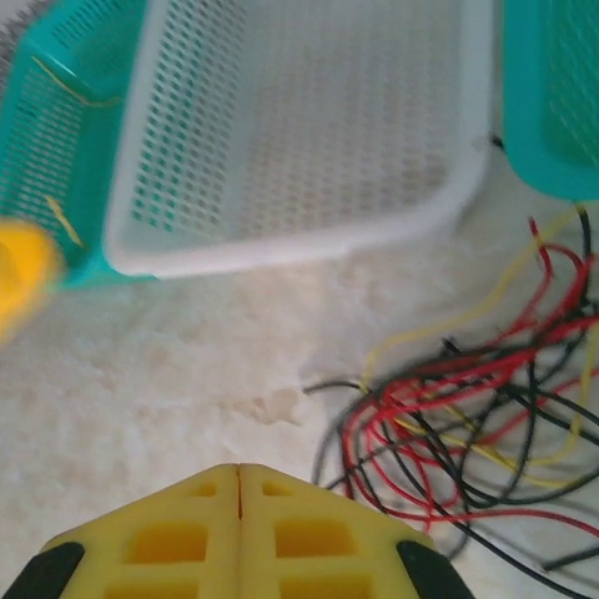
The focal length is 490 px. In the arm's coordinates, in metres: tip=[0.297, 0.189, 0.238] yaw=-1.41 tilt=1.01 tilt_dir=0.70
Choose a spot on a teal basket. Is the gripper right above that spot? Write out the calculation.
Teal basket: at (567, 46)
Going straight down, the gripper lands at: (503, 487)
Gap right in the image ≈ 0.078 m
Gap up in the image ≈ 0.193 m
Image right, in the arm's axes = (cos(yaw), sin(yaw)) = (cos(-1.41), sin(-1.41)) = (0.160, -0.987)
Image up, in the arm's axes = (-sin(yaw), cos(yaw)) = (0.987, 0.160)
Move = gap right × image right + gap up × image up = 0.078 × (0.160, -0.987) + 0.193 × (0.987, 0.160) = (0.203, -0.046) m
New position = tip + move = (0.297, 0.189) + (0.203, -0.046) = (0.500, 0.143) m
Length of the move = √(0.203² + (-0.046)²) = 0.208 m
Lined up (within 0.02 m)? 0.208 ≥ 0.02, so no
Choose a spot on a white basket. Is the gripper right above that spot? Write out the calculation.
White basket: at (298, 130)
Going straight down, the gripper lands at: (503, 487)
Gap right in the image ≈ -0.102 m
Gap up in the image ≈ 0.281 m
Image right, in the arm's axes = (cos(yaw), sin(yaw)) = (cos(-1.41), sin(-1.41)) = (0.160, -0.987)
Image up, in the arm's axes = (-sin(yaw), cos(yaw)) = (0.987, 0.160)
Move = gap right × image right + gap up × image up = -0.102 × (0.160, -0.987) + 0.281 × (0.987, 0.160) = (0.261, 0.146) m
New position = tip + move = (0.297, 0.189) + (0.261, 0.146) = (0.558, 0.335) m
Length of the move = √(0.261² + 0.146²) = 0.299 m
Lined up (within 0.02 m)? 0.299 ≥ 0.02, so no
